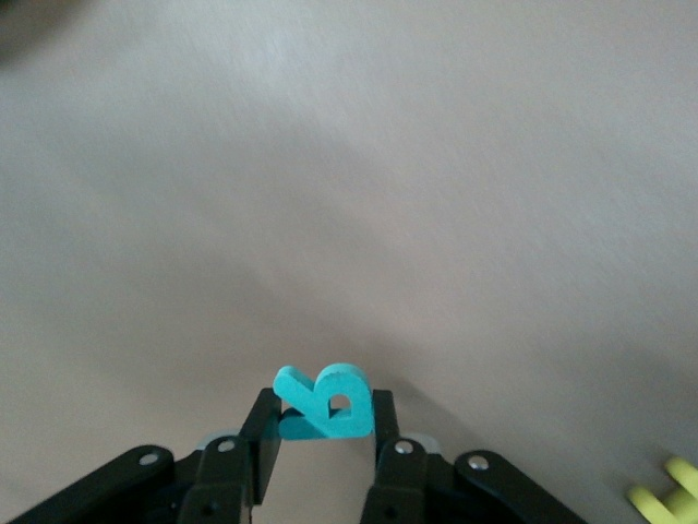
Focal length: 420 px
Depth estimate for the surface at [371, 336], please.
19.5cm.
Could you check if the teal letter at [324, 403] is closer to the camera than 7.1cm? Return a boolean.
false
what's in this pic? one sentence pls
A black two-jaw gripper with a teal letter between its fingers above a plain pale surface, with part of a yellow object at the right edge.
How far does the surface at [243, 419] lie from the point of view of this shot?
That's 21.2cm.
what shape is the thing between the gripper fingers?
A letter R
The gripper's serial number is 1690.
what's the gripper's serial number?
1690
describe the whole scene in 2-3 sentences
Two black gripper fingers with visible screws reach in from the bottom of the frame, with a teal letter R between their tips. The background is a plain, pale greyish surface with soft shadows. Part of a yellow object shows at the lower right edge.
